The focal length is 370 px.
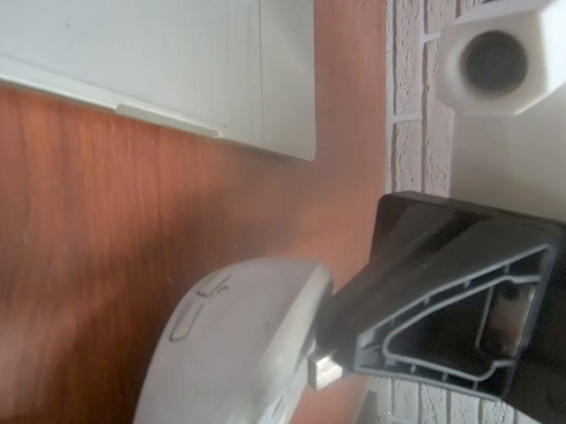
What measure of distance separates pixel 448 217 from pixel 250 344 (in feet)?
0.381

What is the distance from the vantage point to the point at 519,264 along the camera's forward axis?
159 mm

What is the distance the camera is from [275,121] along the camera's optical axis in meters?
0.199

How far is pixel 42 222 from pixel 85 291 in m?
0.021

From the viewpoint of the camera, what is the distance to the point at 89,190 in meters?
0.090

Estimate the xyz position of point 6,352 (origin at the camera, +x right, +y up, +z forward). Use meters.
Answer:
(-0.060, -0.029, 0.068)

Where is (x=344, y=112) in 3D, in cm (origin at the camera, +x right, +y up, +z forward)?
(5.4, 8.9, 38.2)

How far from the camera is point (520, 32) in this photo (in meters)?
0.152

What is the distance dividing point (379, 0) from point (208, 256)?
561mm

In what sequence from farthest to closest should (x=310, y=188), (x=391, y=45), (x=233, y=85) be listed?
(x=391, y=45)
(x=310, y=188)
(x=233, y=85)

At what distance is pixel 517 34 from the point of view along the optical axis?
0.500ft

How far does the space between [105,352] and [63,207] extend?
4.1 centimetres

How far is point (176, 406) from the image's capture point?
83mm

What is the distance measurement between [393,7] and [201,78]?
677 millimetres

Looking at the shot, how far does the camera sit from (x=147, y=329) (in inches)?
4.39

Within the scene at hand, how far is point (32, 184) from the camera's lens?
7.5 cm

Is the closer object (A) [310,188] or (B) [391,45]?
(A) [310,188]

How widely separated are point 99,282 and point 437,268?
0.122m

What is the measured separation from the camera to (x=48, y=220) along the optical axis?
0.258 feet

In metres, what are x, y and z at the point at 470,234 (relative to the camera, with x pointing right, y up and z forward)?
(0.071, -0.009, 0.165)

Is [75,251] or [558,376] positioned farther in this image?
[558,376]

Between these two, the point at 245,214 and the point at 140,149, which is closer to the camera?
the point at 140,149

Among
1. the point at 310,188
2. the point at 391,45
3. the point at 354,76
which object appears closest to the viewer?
the point at 310,188
